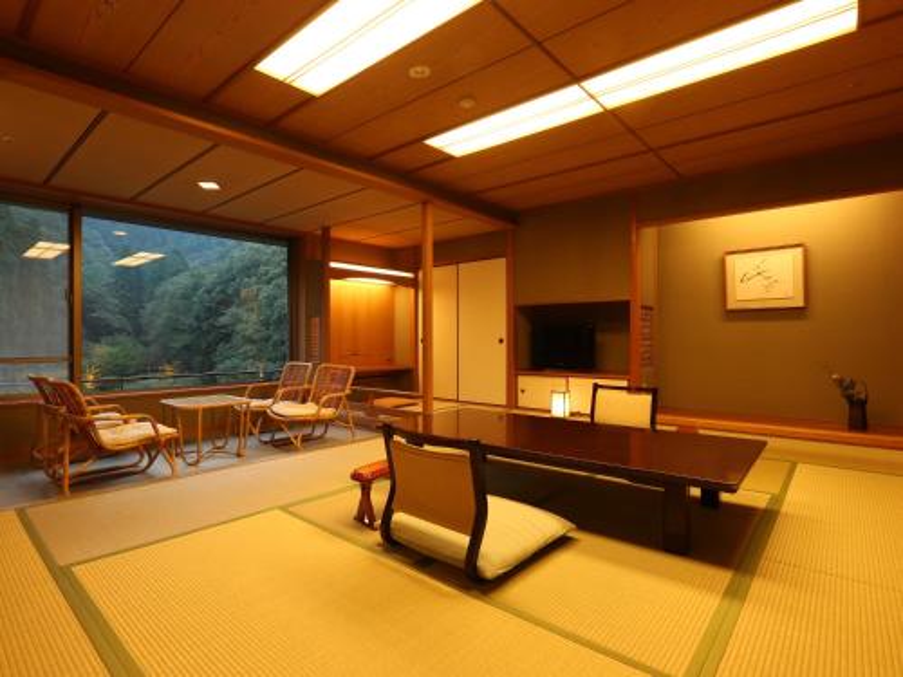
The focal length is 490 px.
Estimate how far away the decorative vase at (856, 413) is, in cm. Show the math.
Edges: (857, 399), (858, 431)
True size ≈ 28.6 cm
Size in pixels = √((858 − 857)² + (431 − 399)²) = 32 px
Distance = focal length × true size / size in pixels = 490 × 28.6 / 32 = 437.9 cm
